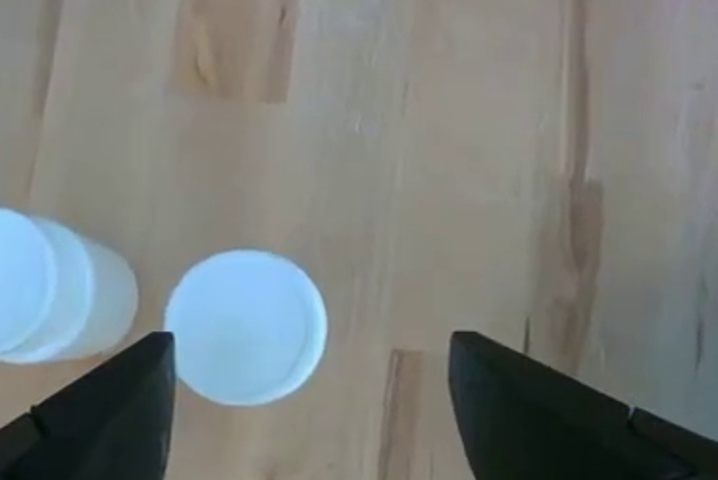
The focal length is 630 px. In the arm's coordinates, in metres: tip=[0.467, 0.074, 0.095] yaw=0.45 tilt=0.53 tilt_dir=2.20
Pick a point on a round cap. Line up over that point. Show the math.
Round cap: pixel (247, 311)
Going straight down, the gripper lands at: (333, 362)
Gap right in the picture ≈ -0.020 m
Gap up in the picture ≈ 0.012 m
Picture right, in the arm's axes = (cos(yaw), sin(yaw)) = (cos(0.45), sin(0.45)) = (0.900, 0.435)
Picture up, in the arm's axes = (-sin(yaw), cos(yaw)) = (-0.435, 0.900)
Move = gap right * picture right + gap up * picture up = -0.020 * (0.900, 0.435) + 0.012 * (-0.435, 0.900) = (-0.023, 0.002) m
Target = tip + move = (0.467, 0.074) + (-0.023, 0.002) = (0.444, 0.076) m
Distance to move = sqrt((-0.023)^2 + 0.002^2) = 0.023 m
Lined up to begin with (within 0.02 m)? 0.023 >= 0.02, so no
